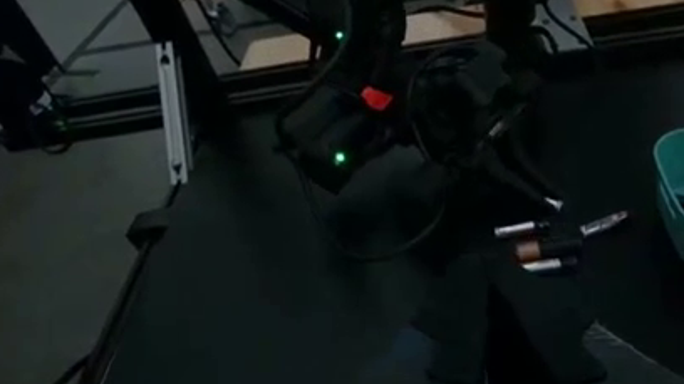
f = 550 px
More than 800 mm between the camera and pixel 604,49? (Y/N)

N

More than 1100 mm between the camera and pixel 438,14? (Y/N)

N

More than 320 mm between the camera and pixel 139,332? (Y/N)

Y

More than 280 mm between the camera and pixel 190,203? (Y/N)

Y

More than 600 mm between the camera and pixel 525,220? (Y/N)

N

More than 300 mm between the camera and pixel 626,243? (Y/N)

Y

